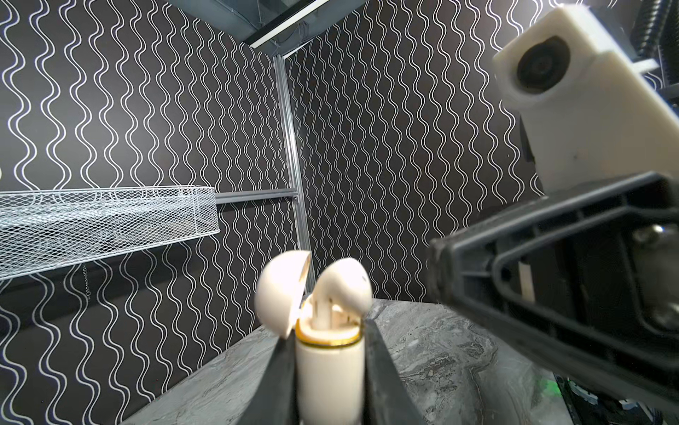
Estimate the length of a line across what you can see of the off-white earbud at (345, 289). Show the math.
True span ≈ 1.9 cm
Endpoints: (311, 302), (369, 282)
Span in the image = √((369 − 311)² + (302 − 282)²) = 61 px
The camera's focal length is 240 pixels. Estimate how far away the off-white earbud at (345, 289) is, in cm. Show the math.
Depth = focal length × true span / span in the image = 240 × 1.9 / 61 = 7.5 cm
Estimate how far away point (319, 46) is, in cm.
91.7
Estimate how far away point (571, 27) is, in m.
0.094
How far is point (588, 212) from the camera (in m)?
0.073
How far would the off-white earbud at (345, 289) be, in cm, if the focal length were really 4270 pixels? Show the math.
Depth = focal length × true span / span in the image = 4270 × 1.9 / 61 = 133.0 cm
